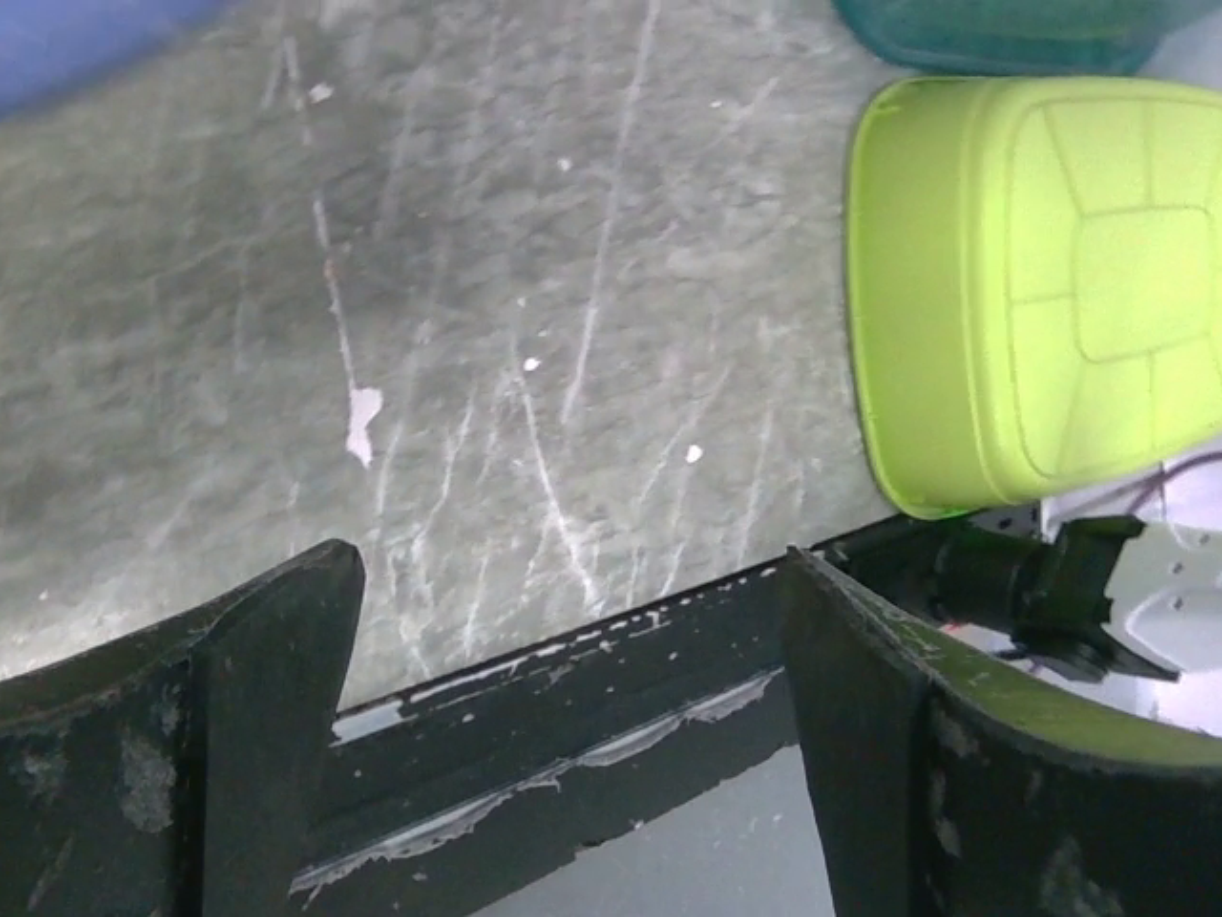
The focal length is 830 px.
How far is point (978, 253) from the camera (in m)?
0.43
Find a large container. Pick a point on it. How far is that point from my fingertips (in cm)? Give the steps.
Where the fingertips would meet: at (565, 560), depth ≈ 14.9 cm
Large container: at (1054, 253), depth ≈ 45.5 cm
Forward = object depth − fingertip depth = 45.5 − 14.9 = 30.6 cm
Right of the fingertips ≈ 26.0 cm
Down from the fingertips ≈ -13.5 cm
Total distance = √(forward² + right² + down²) = √(30.6² + 26.0² + (-13.5)²) = 42.4 cm
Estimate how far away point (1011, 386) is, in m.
0.45
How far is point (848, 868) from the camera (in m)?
0.11
